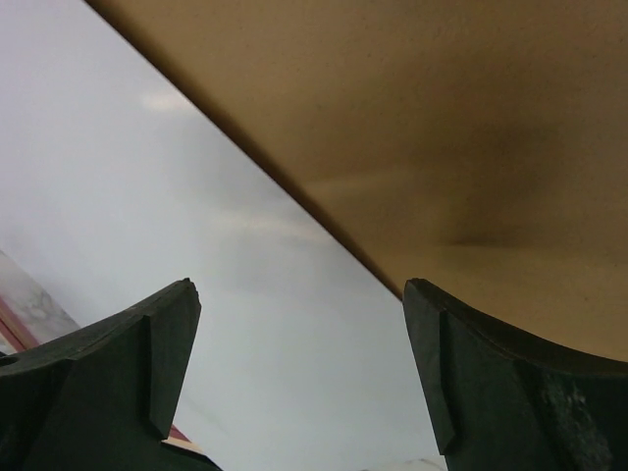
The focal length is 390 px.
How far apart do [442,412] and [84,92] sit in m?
0.23

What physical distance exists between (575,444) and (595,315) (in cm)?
11.9

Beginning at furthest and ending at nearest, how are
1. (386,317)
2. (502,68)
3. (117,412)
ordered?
(386,317)
(502,68)
(117,412)

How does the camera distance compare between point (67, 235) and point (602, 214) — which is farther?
point (67, 235)

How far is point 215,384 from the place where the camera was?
0.32 m

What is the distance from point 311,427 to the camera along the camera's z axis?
296 mm

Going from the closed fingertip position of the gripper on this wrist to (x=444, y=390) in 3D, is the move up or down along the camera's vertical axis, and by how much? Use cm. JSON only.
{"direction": "down", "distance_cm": 2.3}

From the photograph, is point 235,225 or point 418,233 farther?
point 235,225

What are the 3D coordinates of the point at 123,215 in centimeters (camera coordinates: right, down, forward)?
(-12.7, -1.5, 25.2)

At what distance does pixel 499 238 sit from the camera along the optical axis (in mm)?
152

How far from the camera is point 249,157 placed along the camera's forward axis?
0.18 meters

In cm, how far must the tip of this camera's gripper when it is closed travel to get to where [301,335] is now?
9.8

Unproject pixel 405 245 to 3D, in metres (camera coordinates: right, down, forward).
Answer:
(0.040, 0.004, 0.172)

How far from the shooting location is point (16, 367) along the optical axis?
69 mm

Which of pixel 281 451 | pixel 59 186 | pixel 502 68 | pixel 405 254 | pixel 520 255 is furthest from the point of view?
pixel 281 451

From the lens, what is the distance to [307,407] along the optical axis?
0.28m

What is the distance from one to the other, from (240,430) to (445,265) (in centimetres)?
26.7

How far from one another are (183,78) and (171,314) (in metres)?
0.11

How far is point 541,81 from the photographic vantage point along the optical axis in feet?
0.39

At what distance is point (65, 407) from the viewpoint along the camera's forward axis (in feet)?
0.23

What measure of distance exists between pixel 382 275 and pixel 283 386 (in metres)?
0.14

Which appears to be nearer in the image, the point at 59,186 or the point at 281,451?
the point at 59,186

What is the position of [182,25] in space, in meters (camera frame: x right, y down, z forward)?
(-0.056, -0.089, 0.159)

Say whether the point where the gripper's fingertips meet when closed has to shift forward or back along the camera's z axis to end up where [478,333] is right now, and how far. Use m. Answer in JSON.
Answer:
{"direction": "back", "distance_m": 0.059}

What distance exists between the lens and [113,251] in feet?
0.92

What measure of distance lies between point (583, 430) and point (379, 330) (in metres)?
0.15

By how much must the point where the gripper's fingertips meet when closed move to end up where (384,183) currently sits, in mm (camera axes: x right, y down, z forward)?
(34, -42, 11)
